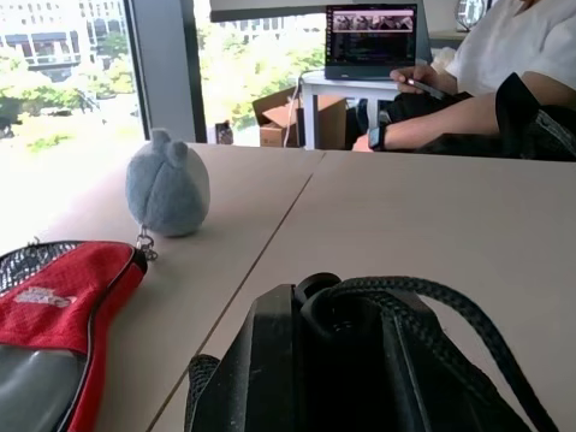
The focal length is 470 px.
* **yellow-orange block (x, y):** No yellow-orange block in this image.
* **depth to the person at (x=556, y=52):** 0.773 meters.
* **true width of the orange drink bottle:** Not visible.
* **grey fuzzy ball (x, y):** (x=167, y=188)
